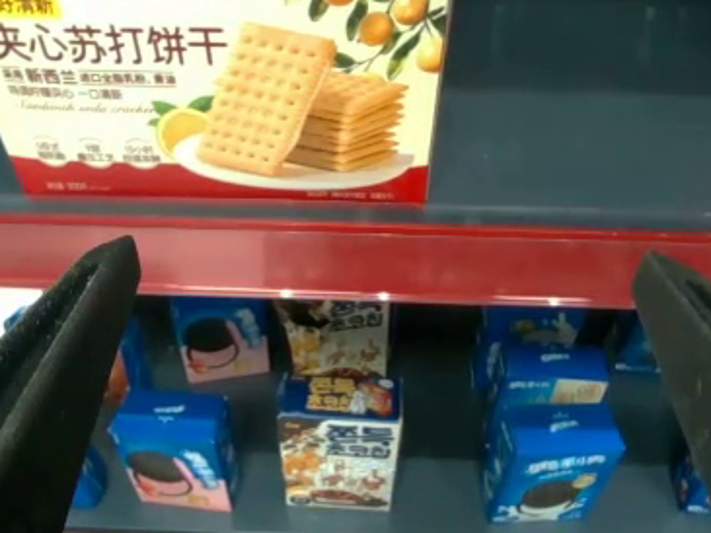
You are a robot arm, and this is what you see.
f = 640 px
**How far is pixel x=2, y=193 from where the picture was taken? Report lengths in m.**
Approx. 0.338 meters

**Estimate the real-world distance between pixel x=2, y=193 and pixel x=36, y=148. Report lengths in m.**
Approx. 0.042 meters

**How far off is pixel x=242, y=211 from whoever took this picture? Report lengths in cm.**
Approx. 32.1 centimeters

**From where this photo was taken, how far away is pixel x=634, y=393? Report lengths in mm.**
Approx. 769 millimeters

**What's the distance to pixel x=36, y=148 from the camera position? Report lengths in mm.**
Approx. 317 millimeters

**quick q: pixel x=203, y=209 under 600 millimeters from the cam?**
Yes

